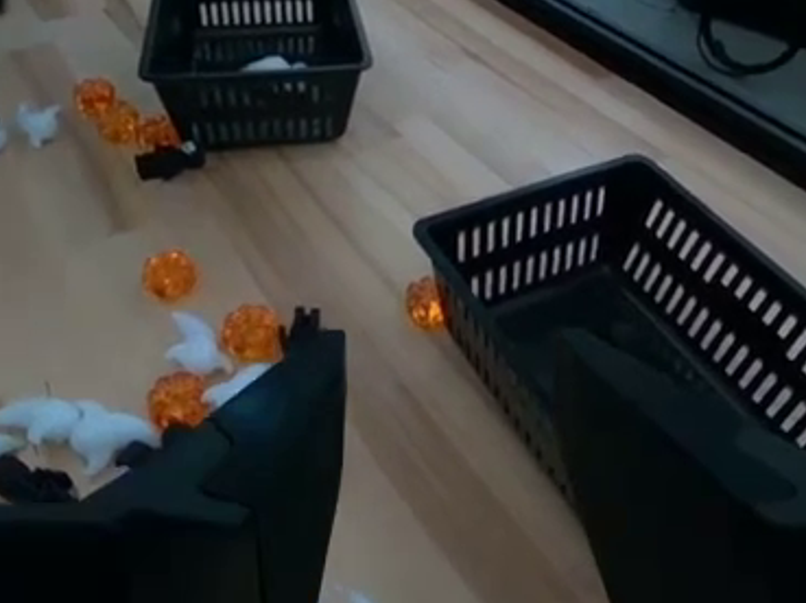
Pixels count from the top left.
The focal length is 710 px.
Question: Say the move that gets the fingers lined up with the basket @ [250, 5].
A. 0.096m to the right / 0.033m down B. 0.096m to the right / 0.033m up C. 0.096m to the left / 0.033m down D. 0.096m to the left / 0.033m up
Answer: D

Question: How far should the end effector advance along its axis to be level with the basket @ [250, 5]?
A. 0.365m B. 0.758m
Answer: A

